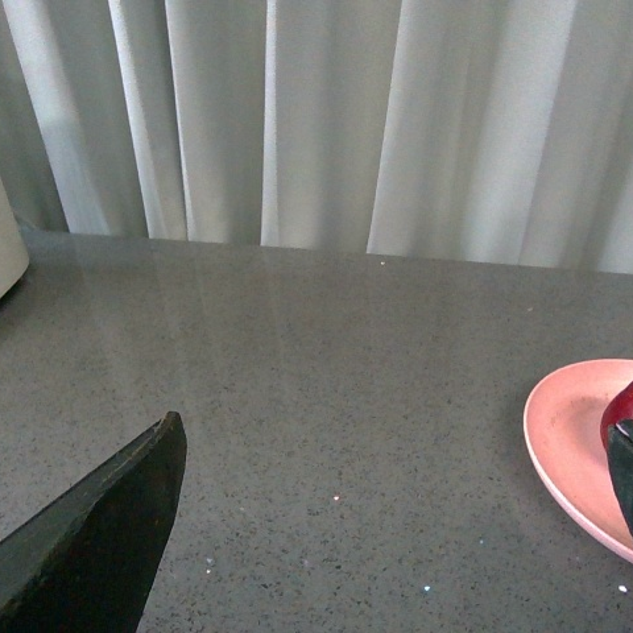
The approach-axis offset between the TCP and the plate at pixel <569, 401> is 29.0 centimeters.
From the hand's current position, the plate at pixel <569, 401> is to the right.
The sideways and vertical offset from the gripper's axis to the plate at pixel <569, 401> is 19.1 centimeters right and 22.2 centimeters down.
